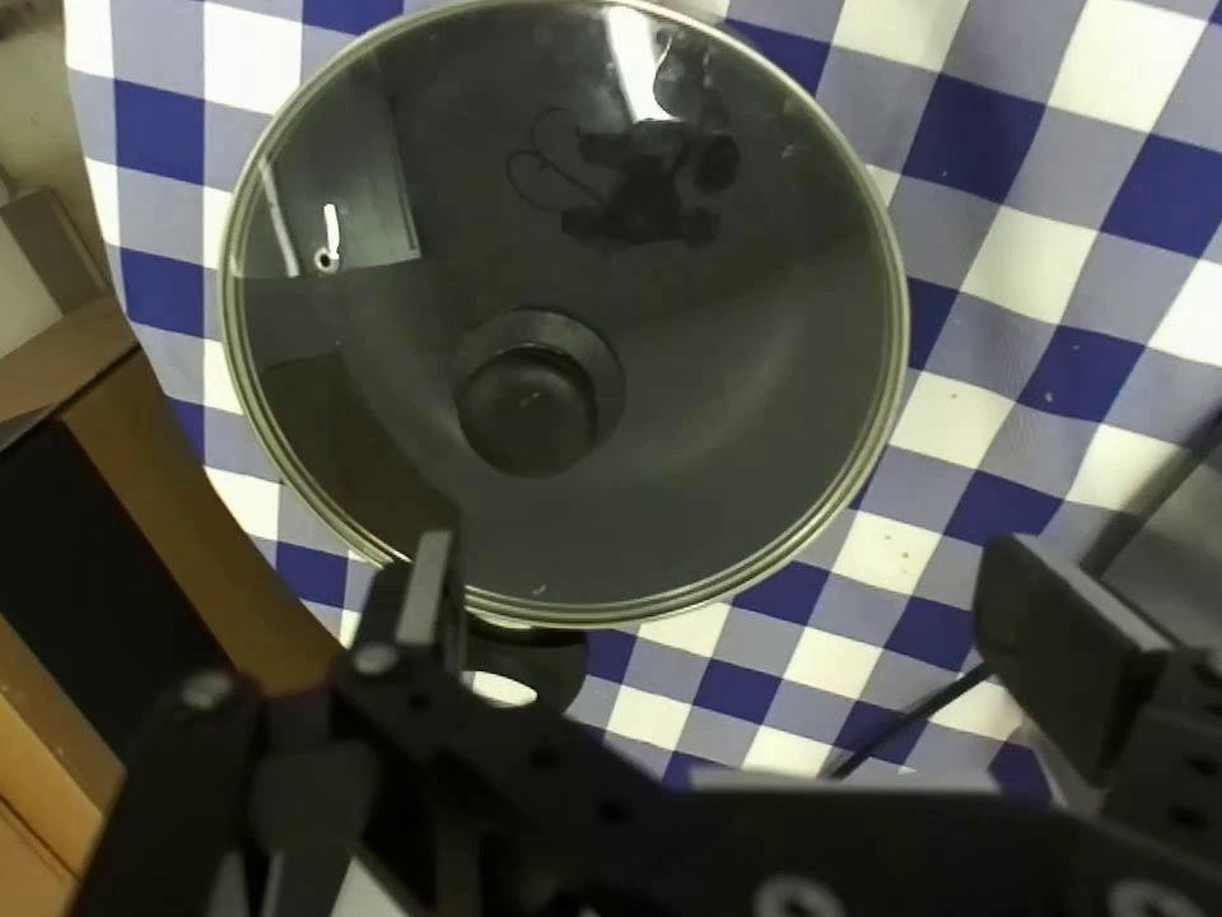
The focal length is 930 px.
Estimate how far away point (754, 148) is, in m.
0.287
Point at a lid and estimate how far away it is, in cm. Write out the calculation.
Pixel: (744, 395)
Edge pixels: (222, 315), (908, 315)
Apparent span = 908 - 222 = 686 px
Real span ≈ 24.2 cm
Distance from the camera = focal length * real span / apparent span = 930 * 24.2 / 686 = 32.8 cm
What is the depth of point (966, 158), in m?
0.376
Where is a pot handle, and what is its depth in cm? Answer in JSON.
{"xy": [546, 669], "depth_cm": 41.1}
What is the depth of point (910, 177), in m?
0.383
